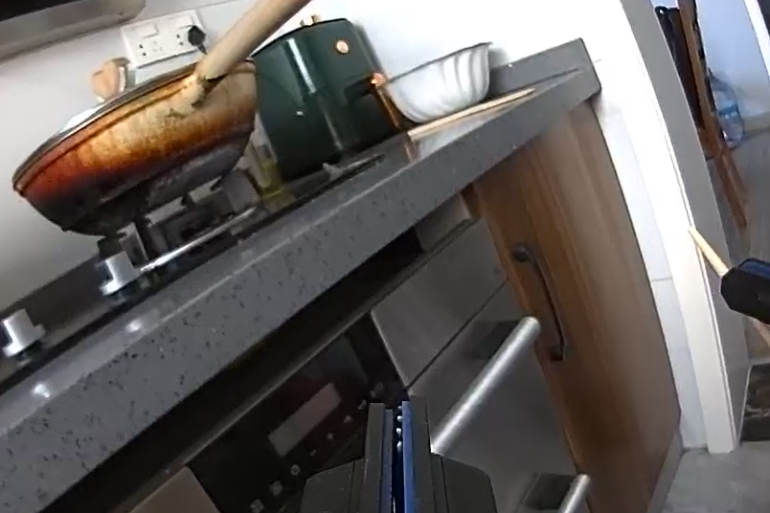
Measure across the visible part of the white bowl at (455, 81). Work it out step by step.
Actual span ≈ 15.8 cm
Edges: (395, 106), (489, 68)
Apparent span = sqrt((489 - 395)^2 + (106 - 68)^2) = 101 px
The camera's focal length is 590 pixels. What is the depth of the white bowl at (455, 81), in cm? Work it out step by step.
Depth = focal length * actual span / apparent span = 590 * 15.8 / 101 = 92.3 cm
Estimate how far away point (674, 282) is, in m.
0.960
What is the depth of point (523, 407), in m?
0.610
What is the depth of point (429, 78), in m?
0.854
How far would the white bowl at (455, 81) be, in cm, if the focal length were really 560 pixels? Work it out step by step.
Depth = focal length * actual span / apparent span = 560 * 15.8 / 101 = 87.6 cm
